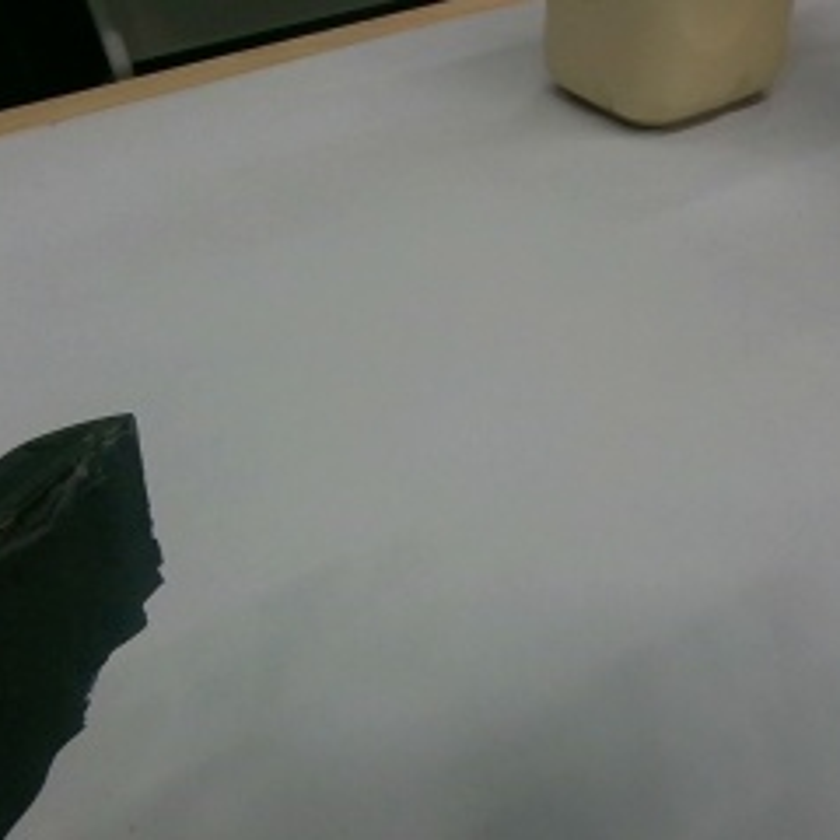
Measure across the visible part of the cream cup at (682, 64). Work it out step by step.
Physical size ≈ 9.7 cm
Edges: (547, 64), (782, 64)
Apparent size = 782 - 547 = 235 px
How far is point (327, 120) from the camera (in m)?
0.338
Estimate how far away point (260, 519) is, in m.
0.178
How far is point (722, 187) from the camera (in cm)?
27.6
